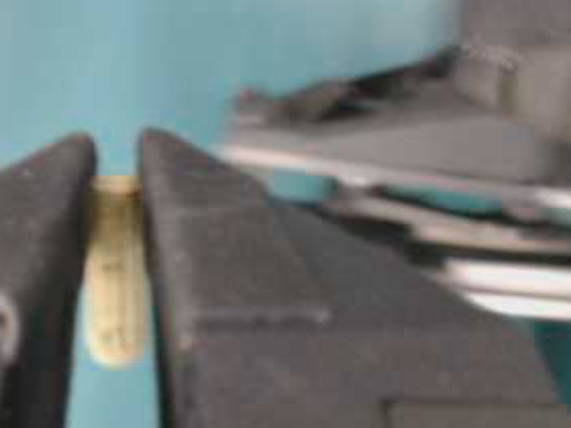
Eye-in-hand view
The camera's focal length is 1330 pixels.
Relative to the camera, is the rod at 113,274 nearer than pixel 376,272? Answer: no
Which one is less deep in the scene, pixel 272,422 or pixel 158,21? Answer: pixel 272,422
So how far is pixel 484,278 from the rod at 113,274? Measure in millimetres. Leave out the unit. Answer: 145
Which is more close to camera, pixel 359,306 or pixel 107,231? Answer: pixel 359,306
